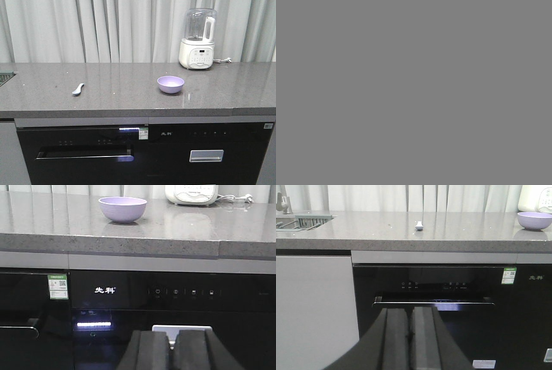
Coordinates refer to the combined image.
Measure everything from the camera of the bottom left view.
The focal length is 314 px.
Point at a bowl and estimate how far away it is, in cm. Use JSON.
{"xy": [122, 209], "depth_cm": 83.4}
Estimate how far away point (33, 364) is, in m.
0.87
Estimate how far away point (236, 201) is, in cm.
135.3
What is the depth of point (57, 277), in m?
0.78
